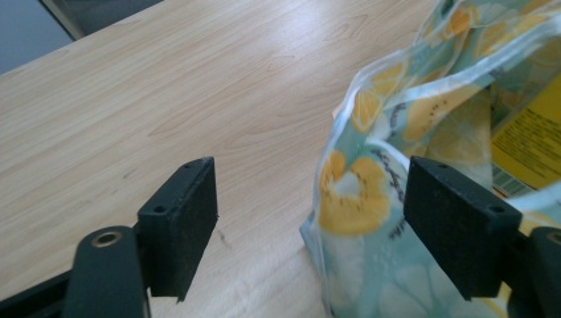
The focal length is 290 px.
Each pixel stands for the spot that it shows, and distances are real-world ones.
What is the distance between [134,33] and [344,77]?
244 millimetres

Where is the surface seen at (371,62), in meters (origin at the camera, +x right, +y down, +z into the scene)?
(0.086, -0.092, 0.274)

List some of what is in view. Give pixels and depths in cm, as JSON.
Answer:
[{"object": "yellow packet", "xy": [529, 142], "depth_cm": 16.3}]

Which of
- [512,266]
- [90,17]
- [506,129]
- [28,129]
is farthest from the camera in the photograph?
[90,17]

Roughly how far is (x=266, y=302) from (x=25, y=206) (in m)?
0.21

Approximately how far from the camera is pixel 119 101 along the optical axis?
0.28 meters

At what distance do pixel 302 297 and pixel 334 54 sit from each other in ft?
0.72

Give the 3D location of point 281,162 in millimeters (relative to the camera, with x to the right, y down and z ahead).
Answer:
(0, 2, 230)

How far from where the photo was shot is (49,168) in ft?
0.81

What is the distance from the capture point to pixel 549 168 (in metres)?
0.16

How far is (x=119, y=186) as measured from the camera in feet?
0.76

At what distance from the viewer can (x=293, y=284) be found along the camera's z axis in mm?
185

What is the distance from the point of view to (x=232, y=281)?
0.620 ft

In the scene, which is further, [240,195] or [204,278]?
[240,195]

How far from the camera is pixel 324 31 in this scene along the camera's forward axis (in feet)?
0.99

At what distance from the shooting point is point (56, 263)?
0.20 m

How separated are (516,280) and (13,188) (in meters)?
0.33

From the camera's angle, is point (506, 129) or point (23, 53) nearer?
point (506, 129)
